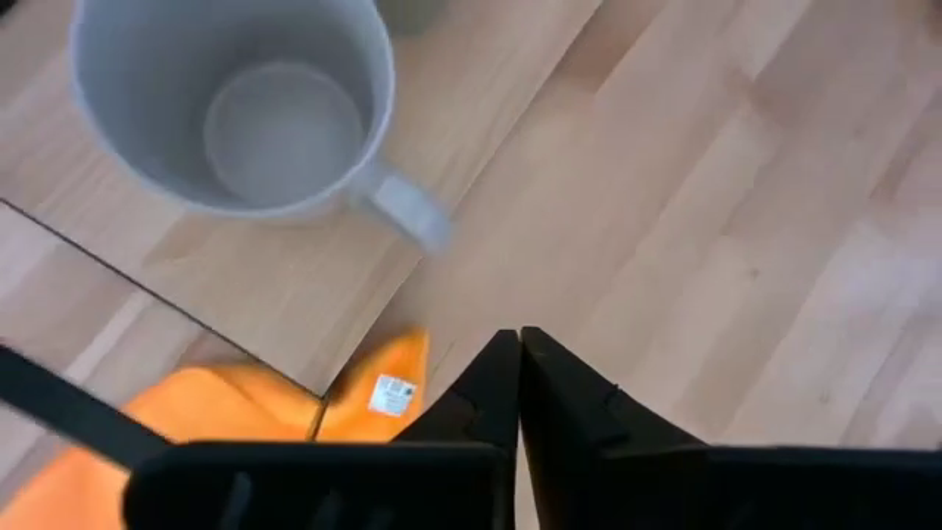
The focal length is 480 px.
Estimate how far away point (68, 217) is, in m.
0.233
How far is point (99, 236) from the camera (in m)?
0.236
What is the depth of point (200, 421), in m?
0.270
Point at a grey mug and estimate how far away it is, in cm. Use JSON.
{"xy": [236, 105], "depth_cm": 25.0}
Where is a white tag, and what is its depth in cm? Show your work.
Position in the image: (389, 393)
Edge pixels: (373, 390), (410, 402)
Apparent size = √((410 - 373)² + (402 - 390)²) = 39 px
Actual size ≈ 2.2 cm
Distance from the camera = focal length · actual size / apparent size = 480 · 2.2 / 39 = 27.1 cm
